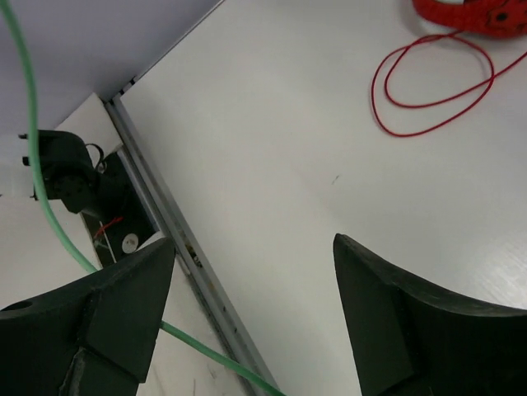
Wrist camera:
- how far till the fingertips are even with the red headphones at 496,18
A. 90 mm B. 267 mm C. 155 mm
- B. 267 mm
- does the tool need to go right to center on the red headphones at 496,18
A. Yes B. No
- A. Yes
